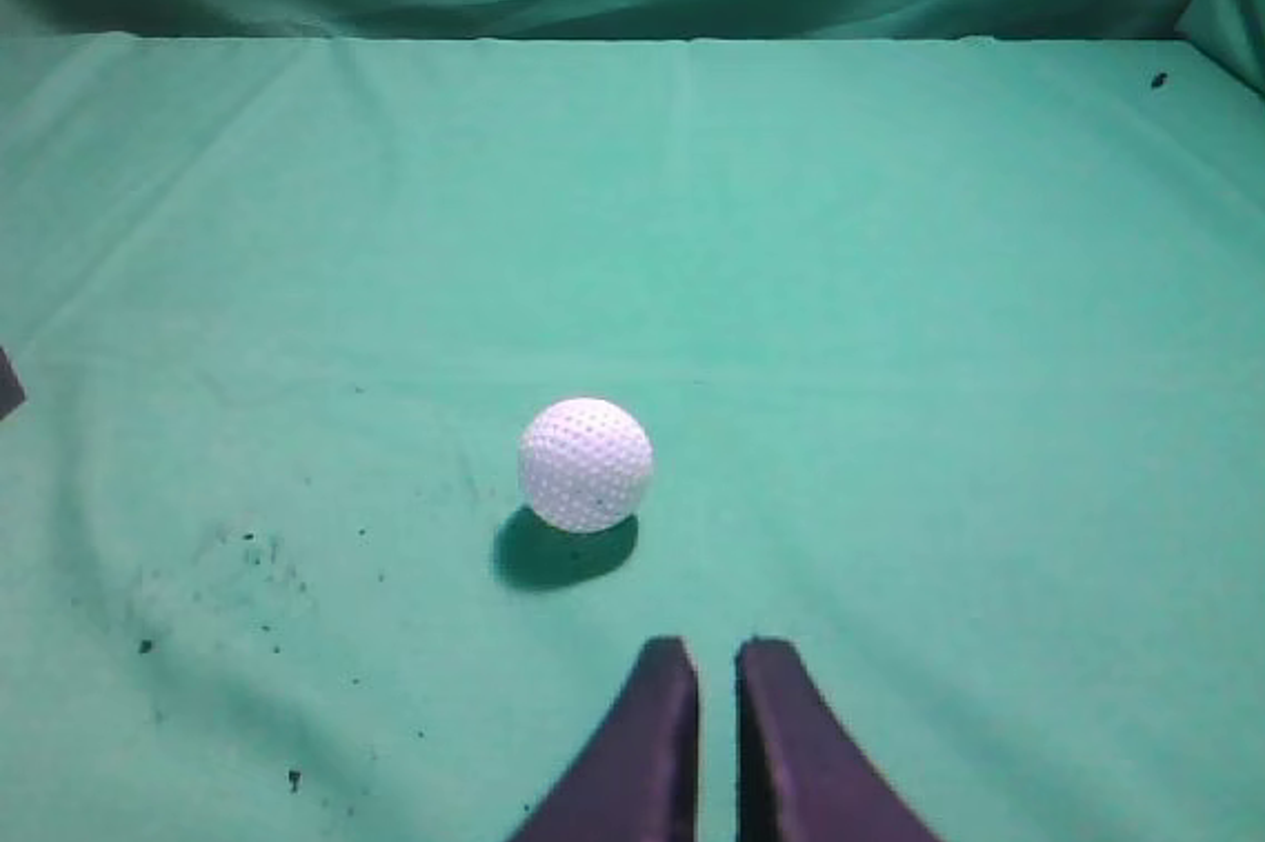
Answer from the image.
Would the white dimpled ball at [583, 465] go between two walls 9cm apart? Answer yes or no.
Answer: yes
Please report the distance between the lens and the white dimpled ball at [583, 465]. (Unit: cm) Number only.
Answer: 31.2
